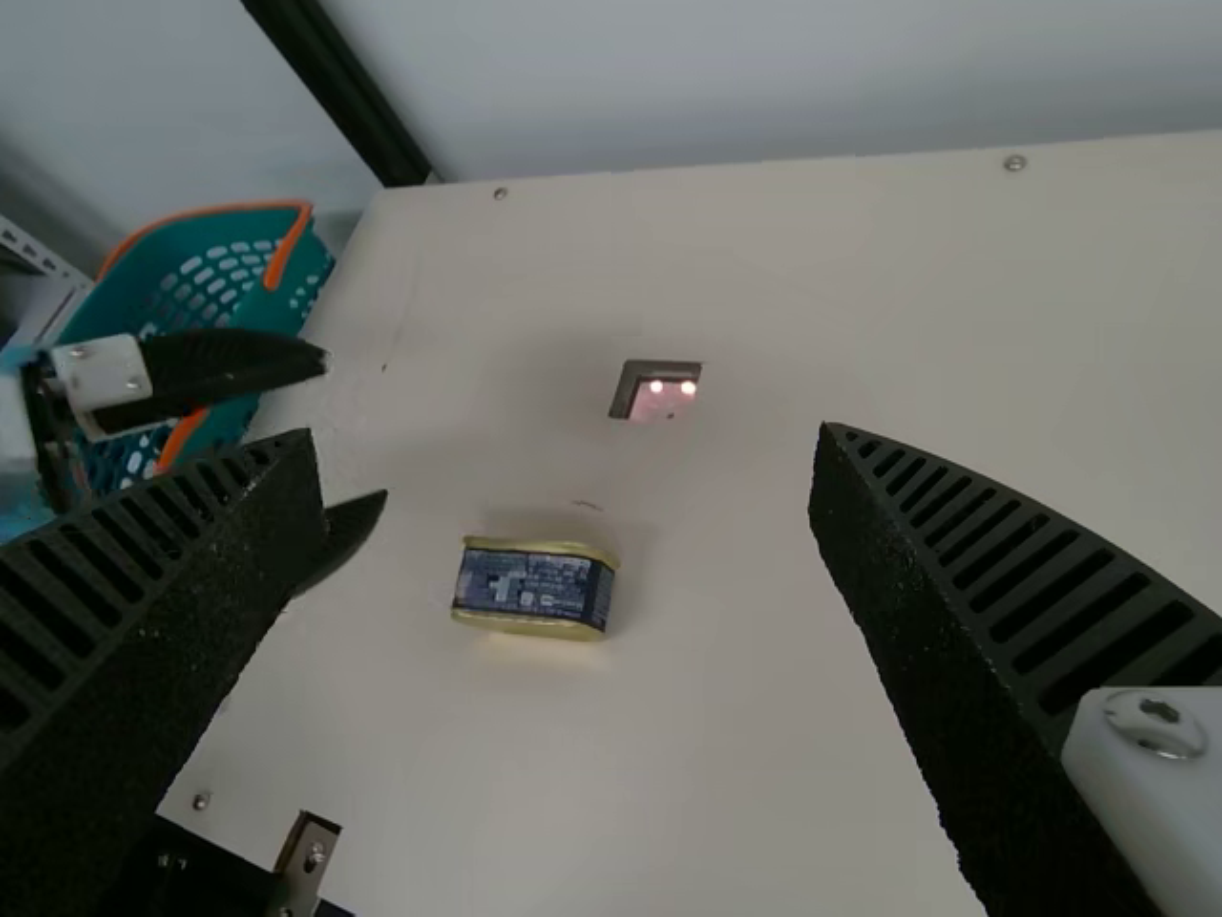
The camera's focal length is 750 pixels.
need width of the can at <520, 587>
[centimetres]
About 5.7 cm across.
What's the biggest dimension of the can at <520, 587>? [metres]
I'd guess 0.095 m.
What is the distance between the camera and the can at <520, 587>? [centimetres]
Roughly 44.9 cm.
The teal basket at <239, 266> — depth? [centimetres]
The teal basket at <239, 266> sits about 86.7 cm away.
